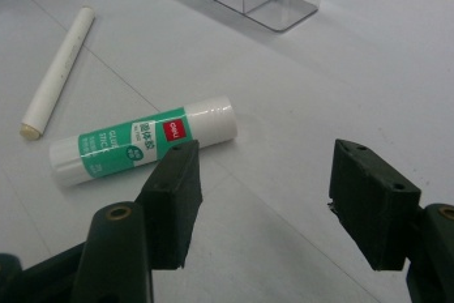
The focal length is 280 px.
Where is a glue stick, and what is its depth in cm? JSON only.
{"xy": [98, 153], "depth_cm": 14.5}
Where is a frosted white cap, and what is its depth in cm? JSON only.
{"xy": [209, 114], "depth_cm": 15.5}
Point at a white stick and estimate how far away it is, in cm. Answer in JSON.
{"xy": [46, 97], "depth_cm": 18.7}
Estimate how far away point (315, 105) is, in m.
0.190
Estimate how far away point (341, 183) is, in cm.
9.3
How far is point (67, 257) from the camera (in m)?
0.062
